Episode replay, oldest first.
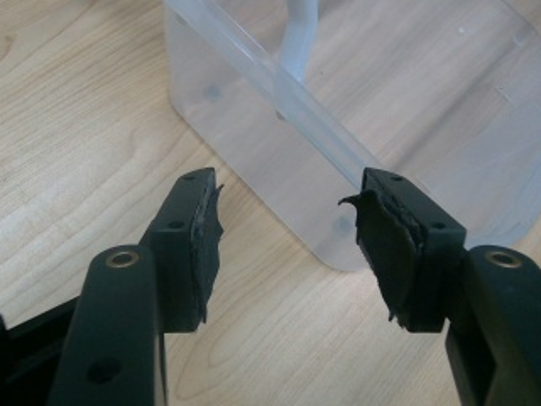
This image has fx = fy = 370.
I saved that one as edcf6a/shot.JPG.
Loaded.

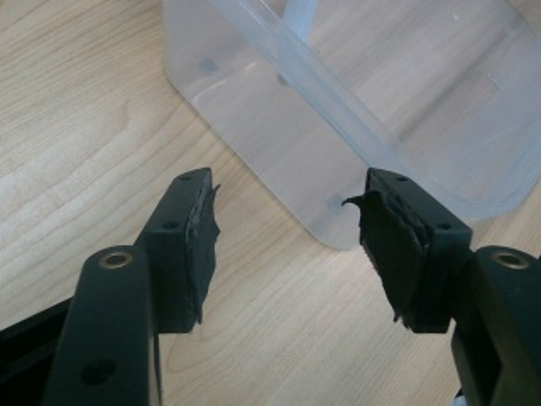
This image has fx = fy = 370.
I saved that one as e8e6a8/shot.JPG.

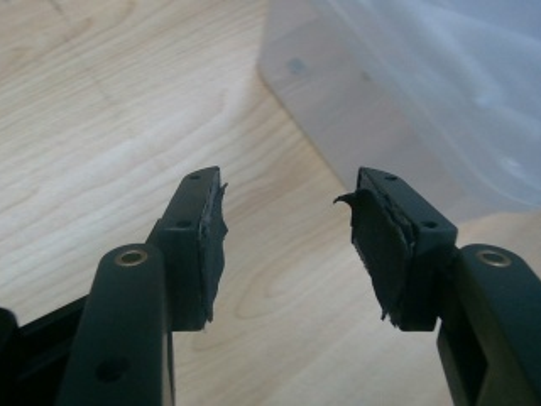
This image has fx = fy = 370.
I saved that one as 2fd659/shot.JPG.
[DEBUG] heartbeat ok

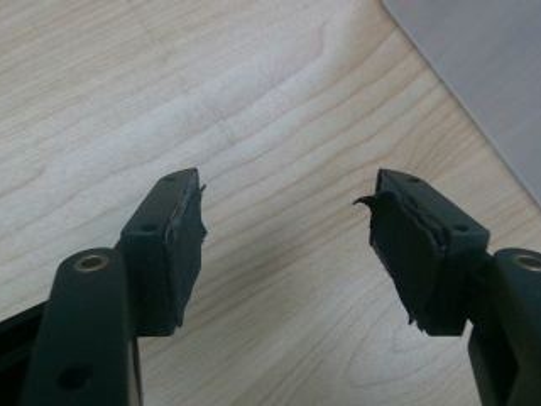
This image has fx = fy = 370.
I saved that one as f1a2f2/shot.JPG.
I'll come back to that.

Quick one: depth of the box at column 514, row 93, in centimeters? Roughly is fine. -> 16 centimeters
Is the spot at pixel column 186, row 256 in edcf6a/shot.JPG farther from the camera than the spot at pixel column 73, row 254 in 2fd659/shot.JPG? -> no
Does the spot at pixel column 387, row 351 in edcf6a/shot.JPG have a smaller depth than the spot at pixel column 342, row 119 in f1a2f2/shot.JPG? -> no
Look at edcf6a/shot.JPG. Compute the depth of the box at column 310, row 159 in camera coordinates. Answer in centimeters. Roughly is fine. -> 16 centimeters
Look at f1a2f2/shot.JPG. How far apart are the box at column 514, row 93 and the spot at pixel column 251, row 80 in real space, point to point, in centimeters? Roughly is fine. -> 12 centimeters
